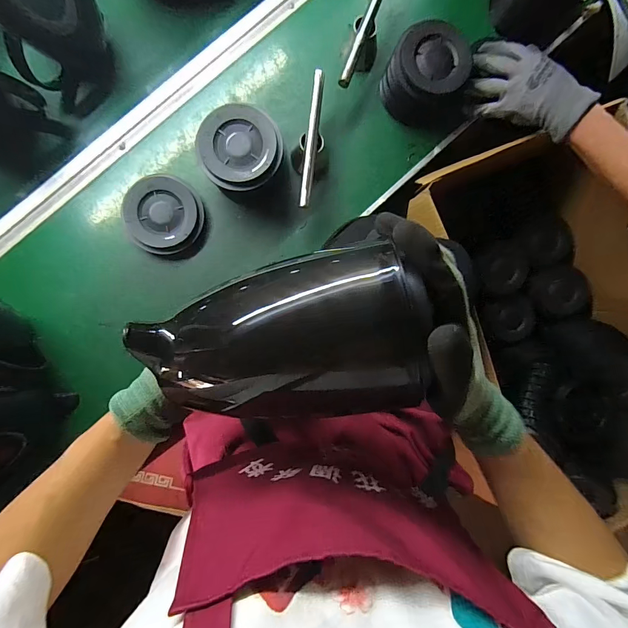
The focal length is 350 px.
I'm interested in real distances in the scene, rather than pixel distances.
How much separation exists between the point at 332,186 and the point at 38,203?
468mm

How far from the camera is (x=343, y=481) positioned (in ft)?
0.96

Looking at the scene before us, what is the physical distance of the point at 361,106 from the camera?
59.4 centimetres

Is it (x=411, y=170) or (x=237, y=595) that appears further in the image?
(x=411, y=170)

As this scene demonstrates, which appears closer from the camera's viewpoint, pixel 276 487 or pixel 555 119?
pixel 276 487

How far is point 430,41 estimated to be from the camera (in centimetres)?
51.6

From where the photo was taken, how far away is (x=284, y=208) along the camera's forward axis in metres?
0.58

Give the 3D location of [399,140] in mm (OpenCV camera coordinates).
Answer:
(148, -301, 602)

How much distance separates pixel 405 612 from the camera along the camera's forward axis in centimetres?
20.3

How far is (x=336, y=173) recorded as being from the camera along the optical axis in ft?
1.93

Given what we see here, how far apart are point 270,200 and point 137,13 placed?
0.38 metres

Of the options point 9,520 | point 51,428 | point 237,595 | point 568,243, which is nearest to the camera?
point 237,595

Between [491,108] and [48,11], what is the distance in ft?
2.13

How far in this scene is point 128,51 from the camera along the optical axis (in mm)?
581

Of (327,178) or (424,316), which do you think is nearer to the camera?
(424,316)

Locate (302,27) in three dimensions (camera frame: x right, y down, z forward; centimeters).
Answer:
(-1.9, -47.8, 57.7)

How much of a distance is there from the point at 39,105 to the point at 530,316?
3.277ft

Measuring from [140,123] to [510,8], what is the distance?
631 millimetres

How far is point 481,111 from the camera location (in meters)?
0.58

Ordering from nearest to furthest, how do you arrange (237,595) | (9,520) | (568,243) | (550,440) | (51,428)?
(237,595)
(9,520)
(51,428)
(550,440)
(568,243)

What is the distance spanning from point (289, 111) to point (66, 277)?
0.45m

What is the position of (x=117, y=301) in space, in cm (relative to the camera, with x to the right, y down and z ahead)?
(-32.3, -2.0, 57.0)

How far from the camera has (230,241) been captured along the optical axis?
585 mm
